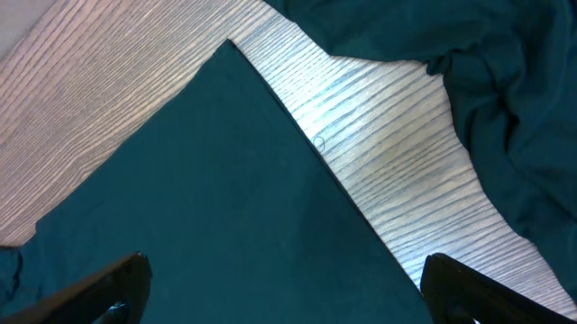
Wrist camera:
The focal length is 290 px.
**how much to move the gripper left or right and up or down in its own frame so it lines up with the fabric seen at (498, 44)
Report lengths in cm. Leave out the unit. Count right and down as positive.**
(15.9, -6.1)

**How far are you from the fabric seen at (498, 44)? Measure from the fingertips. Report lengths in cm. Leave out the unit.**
23.7

